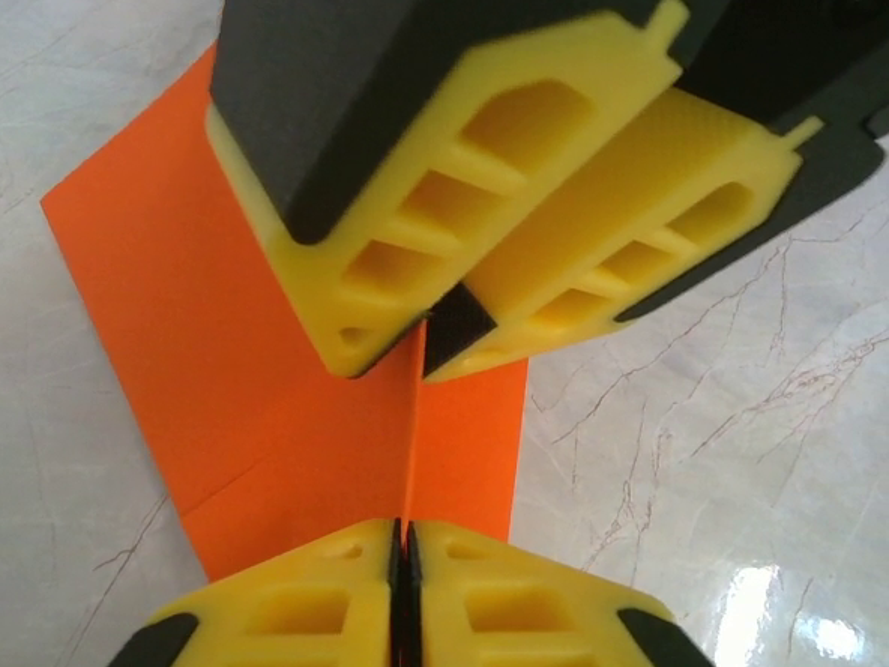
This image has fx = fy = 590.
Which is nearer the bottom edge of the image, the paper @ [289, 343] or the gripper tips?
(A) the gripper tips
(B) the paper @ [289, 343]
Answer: A
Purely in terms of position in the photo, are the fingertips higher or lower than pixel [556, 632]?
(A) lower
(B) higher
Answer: B
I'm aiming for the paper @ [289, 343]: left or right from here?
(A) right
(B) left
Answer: B
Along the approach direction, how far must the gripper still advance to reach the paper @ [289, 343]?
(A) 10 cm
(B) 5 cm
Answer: B
